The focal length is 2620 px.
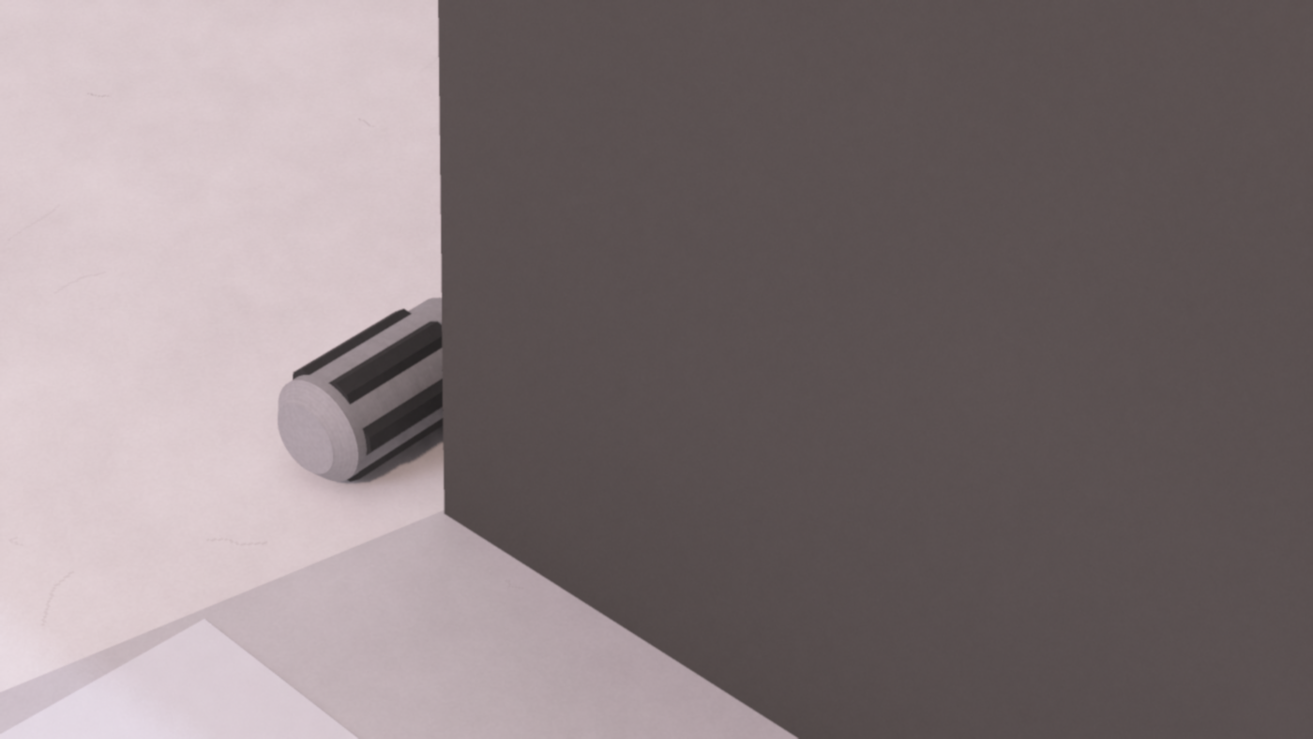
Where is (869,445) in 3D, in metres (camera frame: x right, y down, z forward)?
(0.030, 0.011, 0.366)

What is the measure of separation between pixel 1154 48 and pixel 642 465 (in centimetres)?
12.7

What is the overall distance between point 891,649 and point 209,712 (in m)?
0.11

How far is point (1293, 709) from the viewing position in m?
0.33

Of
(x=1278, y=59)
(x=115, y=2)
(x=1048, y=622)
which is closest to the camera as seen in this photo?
(x=1278, y=59)

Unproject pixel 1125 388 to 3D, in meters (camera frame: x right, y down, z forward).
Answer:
(0.059, 0.002, 0.329)

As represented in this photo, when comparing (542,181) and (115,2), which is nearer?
(542,181)

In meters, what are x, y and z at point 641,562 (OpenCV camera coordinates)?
(-0.002, 0.030, 0.414)

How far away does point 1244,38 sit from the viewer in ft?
0.97

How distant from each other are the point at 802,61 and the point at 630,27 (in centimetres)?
3.1

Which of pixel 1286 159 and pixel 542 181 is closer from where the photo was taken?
pixel 1286 159

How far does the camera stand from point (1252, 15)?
29.2 cm

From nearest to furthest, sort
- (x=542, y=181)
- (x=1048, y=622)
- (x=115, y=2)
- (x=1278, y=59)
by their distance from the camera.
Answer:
1. (x=1278, y=59)
2. (x=1048, y=622)
3. (x=542, y=181)
4. (x=115, y=2)

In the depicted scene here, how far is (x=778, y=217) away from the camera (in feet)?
1.18

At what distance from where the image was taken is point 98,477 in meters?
0.46

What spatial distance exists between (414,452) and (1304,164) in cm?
20.8

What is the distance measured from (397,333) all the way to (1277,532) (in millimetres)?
185

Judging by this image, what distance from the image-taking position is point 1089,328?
32.8 cm

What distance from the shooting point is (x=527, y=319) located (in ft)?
1.34

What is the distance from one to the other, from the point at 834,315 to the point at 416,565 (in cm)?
10.7

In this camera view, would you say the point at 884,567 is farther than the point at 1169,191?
Yes

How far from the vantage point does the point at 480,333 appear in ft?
1.37

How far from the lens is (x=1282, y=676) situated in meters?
0.33
